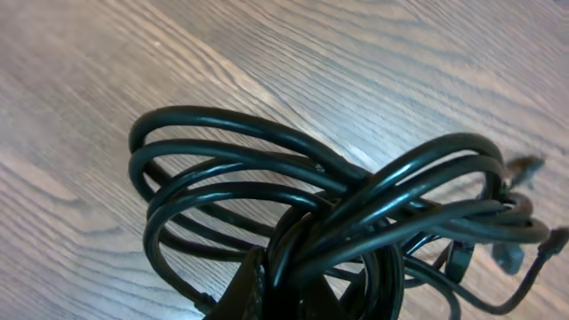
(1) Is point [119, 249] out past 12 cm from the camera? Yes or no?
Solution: yes
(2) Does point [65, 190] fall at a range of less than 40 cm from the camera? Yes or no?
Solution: yes
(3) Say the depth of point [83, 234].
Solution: approx. 23.1 cm
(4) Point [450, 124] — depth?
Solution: approx. 23.9 cm
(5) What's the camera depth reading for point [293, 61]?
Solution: approx. 23.7 cm
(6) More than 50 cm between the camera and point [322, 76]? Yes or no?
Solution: no
